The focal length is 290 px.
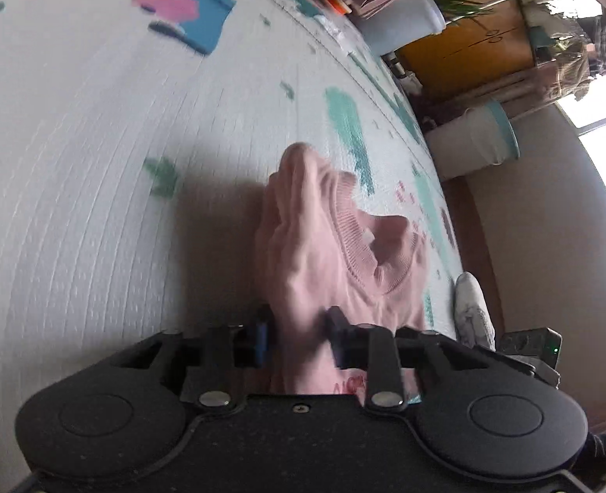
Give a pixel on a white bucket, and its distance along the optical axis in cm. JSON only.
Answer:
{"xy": [475, 139], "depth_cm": 119.2}

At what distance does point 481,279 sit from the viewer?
136.6 centimetres

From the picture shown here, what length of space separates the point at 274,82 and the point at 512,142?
1.38m

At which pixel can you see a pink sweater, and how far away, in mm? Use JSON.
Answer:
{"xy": [319, 245], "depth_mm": 148}

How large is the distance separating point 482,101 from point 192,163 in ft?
6.49

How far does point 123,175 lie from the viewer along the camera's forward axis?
0.405 feet

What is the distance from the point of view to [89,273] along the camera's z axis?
0.10 meters

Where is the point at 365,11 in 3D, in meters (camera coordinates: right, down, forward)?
(0.190, -0.711, 0.651)

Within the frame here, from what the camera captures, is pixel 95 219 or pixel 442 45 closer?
pixel 95 219

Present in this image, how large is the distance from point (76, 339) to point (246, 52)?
285mm

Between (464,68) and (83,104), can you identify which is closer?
(83,104)

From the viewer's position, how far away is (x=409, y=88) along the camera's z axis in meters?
1.26

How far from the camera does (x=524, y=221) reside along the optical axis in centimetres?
128.4

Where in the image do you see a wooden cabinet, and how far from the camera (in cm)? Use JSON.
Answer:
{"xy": [468, 49], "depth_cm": 123.3}

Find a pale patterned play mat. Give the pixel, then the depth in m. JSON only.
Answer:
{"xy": [105, 190], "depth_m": 0.114}

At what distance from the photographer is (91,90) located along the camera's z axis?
0.11 m

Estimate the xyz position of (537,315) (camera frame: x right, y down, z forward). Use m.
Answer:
(1.224, 0.358, 1.114)

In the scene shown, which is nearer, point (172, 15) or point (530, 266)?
point (172, 15)

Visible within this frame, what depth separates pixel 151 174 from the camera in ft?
0.45

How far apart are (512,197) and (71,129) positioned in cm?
185.0

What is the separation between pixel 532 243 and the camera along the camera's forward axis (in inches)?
48.47
